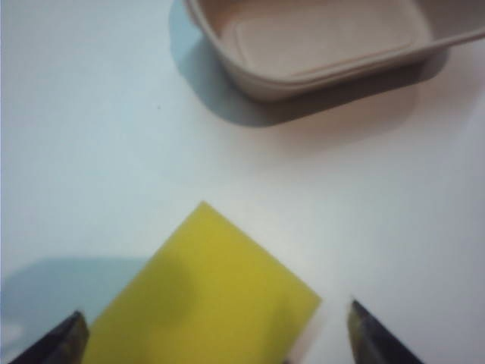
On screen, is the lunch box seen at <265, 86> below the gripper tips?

no

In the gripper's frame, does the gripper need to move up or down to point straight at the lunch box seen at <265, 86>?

up

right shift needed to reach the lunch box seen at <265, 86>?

yes

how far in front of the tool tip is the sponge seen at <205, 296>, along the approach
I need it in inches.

1.5 inches

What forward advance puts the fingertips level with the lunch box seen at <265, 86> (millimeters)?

111 millimeters

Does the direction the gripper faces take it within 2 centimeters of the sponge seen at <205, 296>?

no

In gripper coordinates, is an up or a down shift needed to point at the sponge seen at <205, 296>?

down

